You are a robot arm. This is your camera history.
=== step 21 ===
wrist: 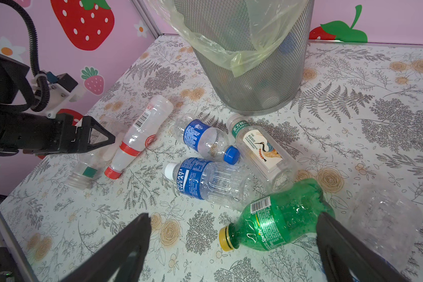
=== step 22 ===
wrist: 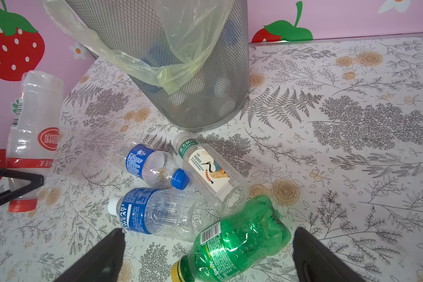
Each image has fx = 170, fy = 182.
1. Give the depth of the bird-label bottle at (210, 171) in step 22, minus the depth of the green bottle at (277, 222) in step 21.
3.3 centimetres
